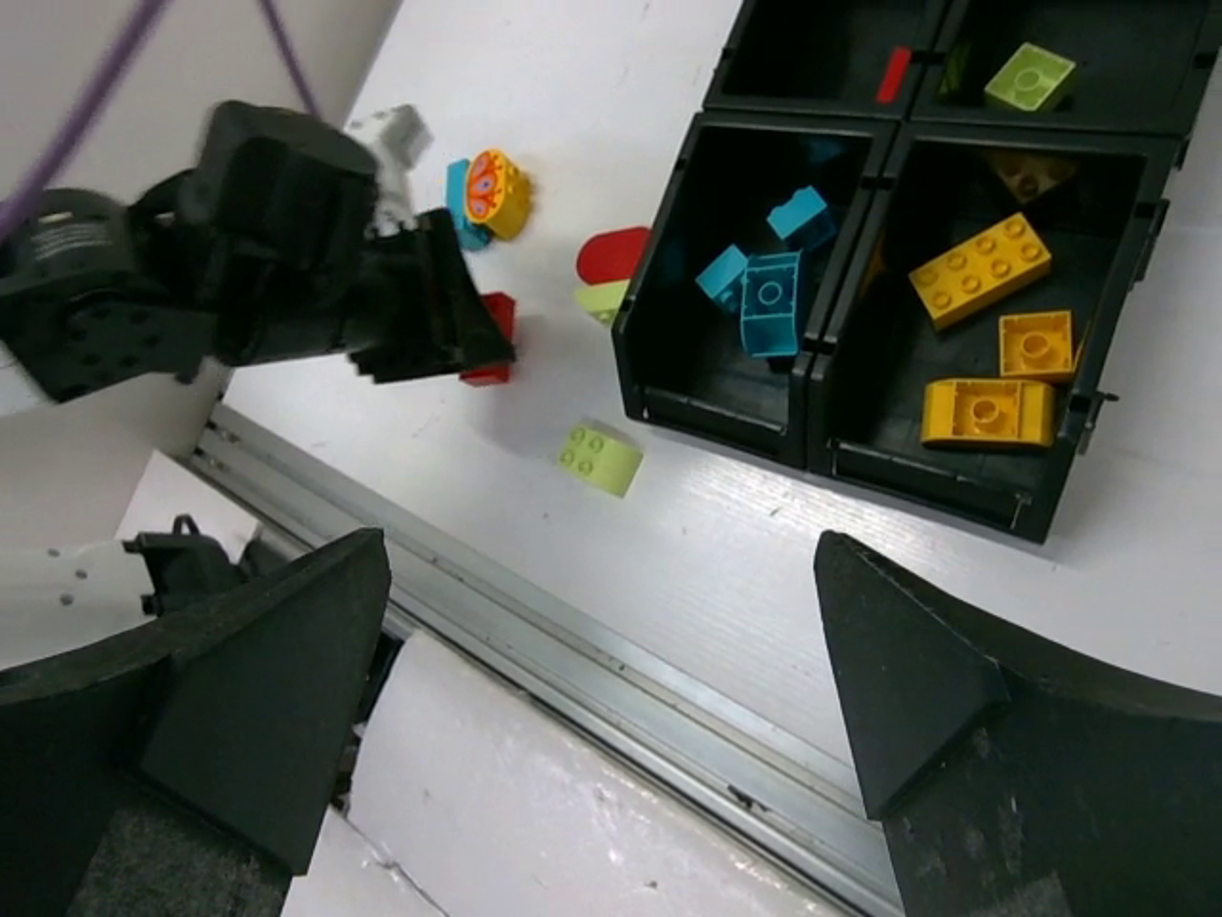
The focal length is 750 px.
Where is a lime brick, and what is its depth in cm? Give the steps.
Location: (600, 457)
Endpoints: (565, 442), (632, 475)
Size in the image = √((632 - 565)² + (475 - 442)²) = 75 px
True size ≈ 5.0 cm
Depth = focal length · true size / size in the image = 750 · 5.0 / 75 = 50.0 cm
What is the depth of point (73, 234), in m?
0.302
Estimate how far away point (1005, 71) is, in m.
0.408
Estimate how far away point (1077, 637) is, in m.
0.356
